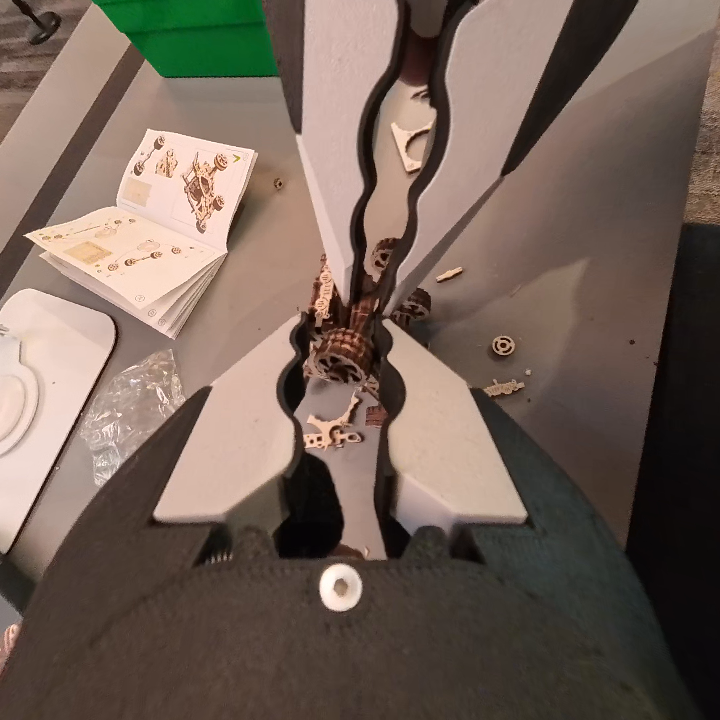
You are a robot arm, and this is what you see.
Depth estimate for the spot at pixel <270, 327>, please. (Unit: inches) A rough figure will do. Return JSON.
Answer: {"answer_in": 10}
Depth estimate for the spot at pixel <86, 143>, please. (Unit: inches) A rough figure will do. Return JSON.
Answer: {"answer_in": 15}
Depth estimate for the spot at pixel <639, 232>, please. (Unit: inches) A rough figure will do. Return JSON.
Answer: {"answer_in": 9}
